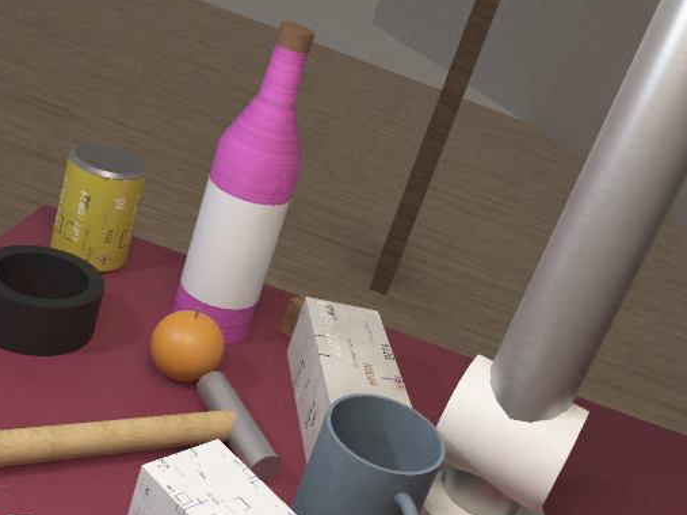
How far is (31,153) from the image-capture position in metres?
2.75

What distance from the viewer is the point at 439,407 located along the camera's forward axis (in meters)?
0.90

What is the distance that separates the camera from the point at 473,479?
2.293 feet

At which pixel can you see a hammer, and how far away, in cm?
(60,442), 66.3 cm

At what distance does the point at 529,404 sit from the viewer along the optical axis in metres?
0.67

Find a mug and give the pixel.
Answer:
[367,492]

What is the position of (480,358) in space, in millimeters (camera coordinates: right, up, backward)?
(107, -79, -711)

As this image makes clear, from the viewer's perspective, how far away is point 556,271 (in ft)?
2.10

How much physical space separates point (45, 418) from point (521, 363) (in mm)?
362

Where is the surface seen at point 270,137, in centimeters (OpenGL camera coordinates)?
(-6.3, 10.4, -79.8)

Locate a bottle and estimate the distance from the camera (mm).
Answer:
(247, 195), 810 mm

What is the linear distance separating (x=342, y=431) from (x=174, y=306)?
273 mm

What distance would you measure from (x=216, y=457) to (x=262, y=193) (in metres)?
0.28

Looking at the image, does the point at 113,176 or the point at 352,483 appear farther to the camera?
the point at 113,176

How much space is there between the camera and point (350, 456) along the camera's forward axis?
0.61m

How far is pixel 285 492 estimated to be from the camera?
0.72m

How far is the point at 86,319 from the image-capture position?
791 mm

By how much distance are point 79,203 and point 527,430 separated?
47.8 cm
